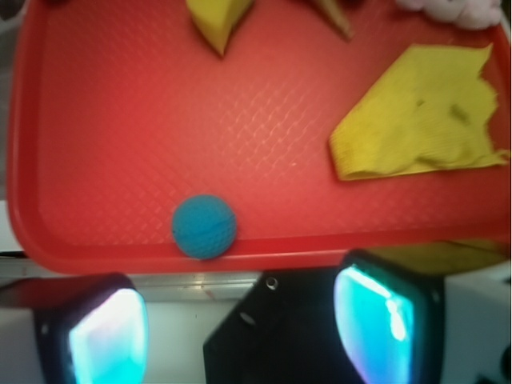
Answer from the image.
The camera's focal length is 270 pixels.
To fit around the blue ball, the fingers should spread 37 millimeters.
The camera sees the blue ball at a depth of 151 millimeters.
